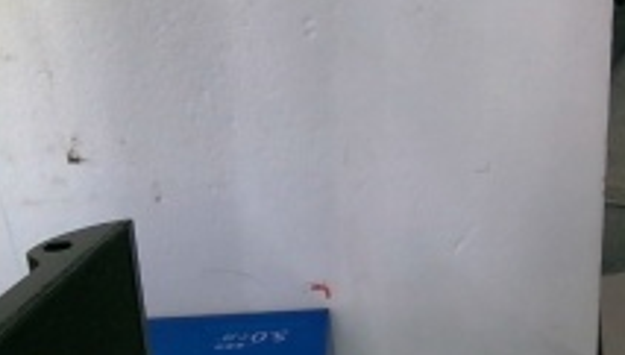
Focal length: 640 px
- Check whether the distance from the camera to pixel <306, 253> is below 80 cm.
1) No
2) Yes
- 2
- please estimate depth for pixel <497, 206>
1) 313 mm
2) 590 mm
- 1
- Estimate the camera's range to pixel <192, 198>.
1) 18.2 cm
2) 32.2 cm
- 2
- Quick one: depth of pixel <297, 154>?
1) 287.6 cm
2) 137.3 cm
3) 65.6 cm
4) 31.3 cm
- 4
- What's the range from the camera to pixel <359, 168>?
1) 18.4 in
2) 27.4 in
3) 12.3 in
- 3
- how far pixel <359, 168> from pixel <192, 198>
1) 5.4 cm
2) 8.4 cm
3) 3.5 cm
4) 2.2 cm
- 2
